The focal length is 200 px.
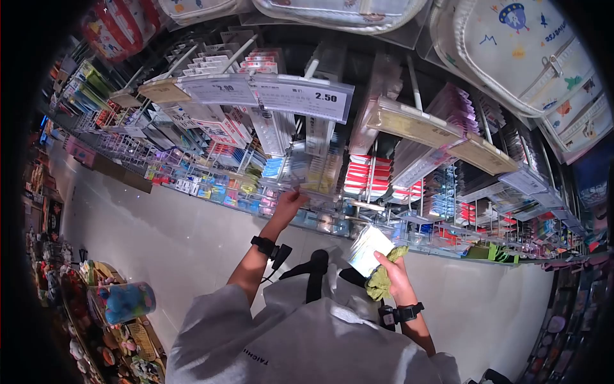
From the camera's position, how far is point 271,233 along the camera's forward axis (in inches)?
18.10

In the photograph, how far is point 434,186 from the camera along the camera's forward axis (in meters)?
0.57

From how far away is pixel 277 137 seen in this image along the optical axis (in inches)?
13.00

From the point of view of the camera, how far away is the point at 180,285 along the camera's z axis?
1258mm

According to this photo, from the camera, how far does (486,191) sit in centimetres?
30.8

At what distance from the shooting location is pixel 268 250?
0.45 metres

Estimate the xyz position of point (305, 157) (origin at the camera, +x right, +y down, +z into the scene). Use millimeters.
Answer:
(-44, -116, 512)

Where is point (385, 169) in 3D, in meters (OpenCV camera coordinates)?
(0.179, -0.093, 0.539)

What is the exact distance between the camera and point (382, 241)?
1.456ft

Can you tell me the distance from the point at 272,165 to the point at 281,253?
23.1cm

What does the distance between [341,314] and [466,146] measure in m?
0.34

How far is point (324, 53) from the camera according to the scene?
19.8 cm

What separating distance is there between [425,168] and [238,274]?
0.43m

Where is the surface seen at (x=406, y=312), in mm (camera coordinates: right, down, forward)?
(190, 251, 369)

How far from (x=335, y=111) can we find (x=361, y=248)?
1.123ft

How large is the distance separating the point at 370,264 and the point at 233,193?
102.4 cm

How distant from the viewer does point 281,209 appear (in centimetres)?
47.2
